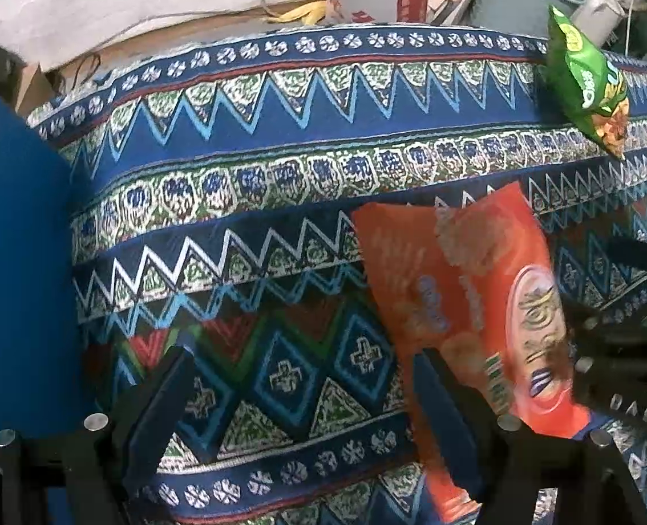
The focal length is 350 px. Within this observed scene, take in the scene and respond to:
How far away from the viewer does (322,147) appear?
168mm

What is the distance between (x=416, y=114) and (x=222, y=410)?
177 millimetres

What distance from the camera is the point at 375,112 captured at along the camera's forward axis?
0.577 ft

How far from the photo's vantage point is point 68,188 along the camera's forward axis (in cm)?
14.9

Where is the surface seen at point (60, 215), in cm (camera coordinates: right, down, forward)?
(-13.2, -2.4, 13.9)

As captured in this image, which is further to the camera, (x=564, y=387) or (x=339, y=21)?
(x=339, y=21)

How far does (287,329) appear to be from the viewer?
14.3 cm

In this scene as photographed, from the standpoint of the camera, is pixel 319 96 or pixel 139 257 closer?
pixel 139 257

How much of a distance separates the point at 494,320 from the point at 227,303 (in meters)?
0.111

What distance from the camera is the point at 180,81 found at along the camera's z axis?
15.7 centimetres

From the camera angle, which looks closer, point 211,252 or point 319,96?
point 211,252

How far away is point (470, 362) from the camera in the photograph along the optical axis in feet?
0.428

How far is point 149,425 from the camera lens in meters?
0.074

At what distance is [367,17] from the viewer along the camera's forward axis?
51.7 cm

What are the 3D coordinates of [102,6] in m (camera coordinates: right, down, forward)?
(-0.455, -0.543, 0.476)

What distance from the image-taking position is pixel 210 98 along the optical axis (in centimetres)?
15.8

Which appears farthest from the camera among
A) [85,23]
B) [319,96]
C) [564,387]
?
[85,23]

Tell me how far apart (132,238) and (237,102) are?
8.6cm

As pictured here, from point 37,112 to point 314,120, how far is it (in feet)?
0.597

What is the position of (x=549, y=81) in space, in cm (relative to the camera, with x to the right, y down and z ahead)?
(15.9, -12.3, 18.0)

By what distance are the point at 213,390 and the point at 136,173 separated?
0.341 ft

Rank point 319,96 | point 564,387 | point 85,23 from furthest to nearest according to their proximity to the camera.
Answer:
point 85,23 → point 319,96 → point 564,387

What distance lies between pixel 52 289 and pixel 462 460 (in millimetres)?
166
